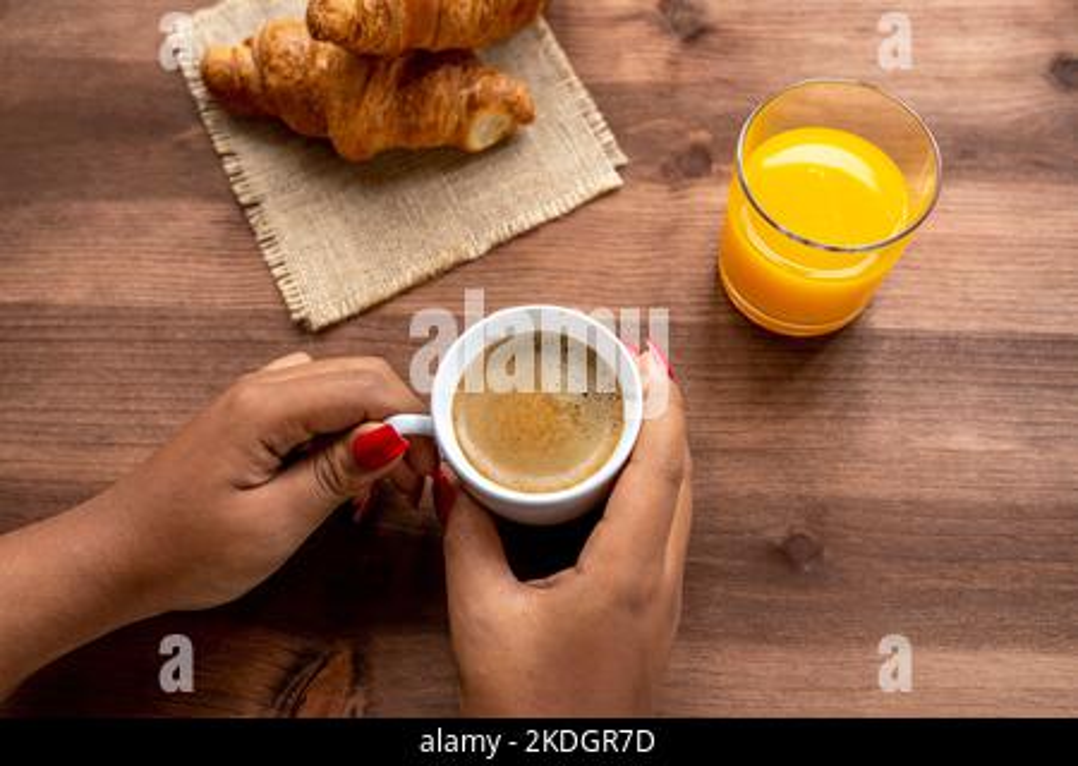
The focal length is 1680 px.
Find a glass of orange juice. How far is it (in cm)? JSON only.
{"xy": [825, 204], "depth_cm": 67.3}
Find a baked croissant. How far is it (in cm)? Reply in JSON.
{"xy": [367, 94], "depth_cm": 69.5}
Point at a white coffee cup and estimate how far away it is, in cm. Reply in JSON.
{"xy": [461, 365], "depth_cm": 62.0}
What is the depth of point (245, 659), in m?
0.67
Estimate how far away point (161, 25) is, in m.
0.75
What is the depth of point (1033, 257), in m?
0.71
